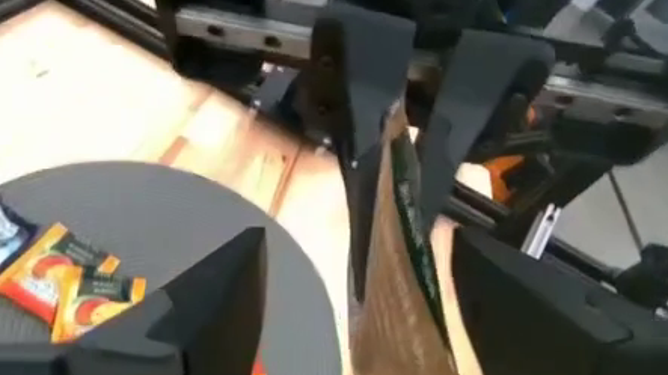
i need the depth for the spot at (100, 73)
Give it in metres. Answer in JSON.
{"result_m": 0.582}

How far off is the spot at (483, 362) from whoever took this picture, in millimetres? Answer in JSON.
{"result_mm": 93}

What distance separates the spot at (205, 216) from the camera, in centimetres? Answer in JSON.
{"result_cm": 51.8}

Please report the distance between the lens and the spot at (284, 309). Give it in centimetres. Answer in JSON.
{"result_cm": 49.0}

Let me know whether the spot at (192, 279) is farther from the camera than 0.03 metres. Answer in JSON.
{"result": true}

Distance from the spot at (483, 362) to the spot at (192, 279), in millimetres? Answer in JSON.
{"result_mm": 56}

